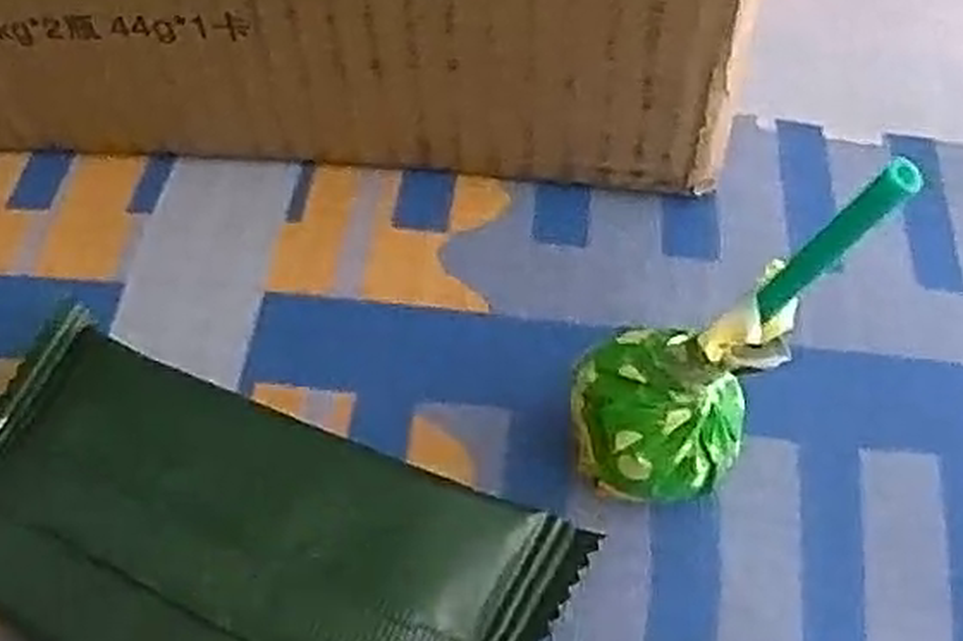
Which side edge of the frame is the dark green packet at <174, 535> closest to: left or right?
left
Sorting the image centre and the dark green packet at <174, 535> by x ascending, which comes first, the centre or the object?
the object
